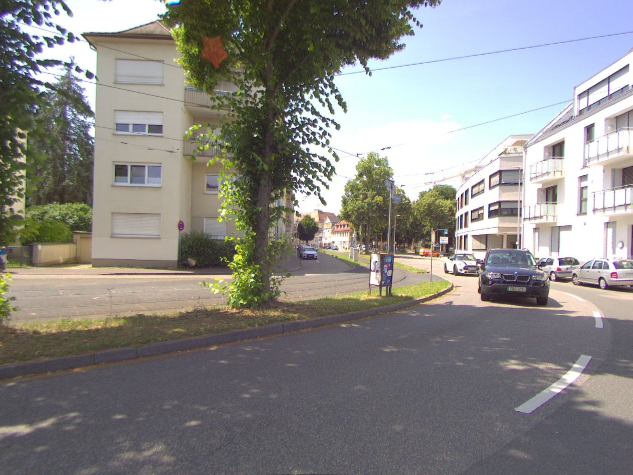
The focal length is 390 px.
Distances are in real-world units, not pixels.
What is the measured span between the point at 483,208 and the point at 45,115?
4460 centimetres

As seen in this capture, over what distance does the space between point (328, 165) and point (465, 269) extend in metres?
19.6

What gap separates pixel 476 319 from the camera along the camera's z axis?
8173 millimetres

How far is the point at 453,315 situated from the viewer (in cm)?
877

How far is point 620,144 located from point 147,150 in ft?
93.1

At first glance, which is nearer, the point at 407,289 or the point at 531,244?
the point at 407,289

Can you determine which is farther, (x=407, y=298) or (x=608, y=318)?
(x=407, y=298)

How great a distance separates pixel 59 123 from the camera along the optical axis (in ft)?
17.1

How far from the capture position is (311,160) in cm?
845

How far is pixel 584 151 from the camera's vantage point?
79.2ft

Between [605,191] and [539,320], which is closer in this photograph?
[539,320]

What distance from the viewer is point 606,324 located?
26.1 feet

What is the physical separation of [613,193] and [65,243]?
119ft

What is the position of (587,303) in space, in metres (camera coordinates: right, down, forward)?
(7.91, 1.84, 11.55)

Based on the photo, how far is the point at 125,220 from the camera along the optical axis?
77.4 ft

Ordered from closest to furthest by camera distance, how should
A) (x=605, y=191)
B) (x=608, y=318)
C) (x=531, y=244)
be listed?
(x=608, y=318)
(x=605, y=191)
(x=531, y=244)

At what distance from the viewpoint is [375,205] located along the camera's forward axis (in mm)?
67708

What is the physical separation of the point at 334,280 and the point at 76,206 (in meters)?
29.3

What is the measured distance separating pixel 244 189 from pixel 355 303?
3.63 metres

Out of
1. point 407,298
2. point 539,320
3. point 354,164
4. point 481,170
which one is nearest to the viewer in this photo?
point 539,320

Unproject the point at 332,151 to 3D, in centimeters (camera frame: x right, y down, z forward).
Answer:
(40, -204, 966)

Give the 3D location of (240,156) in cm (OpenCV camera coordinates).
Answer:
(-166, -168, 842)

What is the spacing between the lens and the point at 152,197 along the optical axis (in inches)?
926
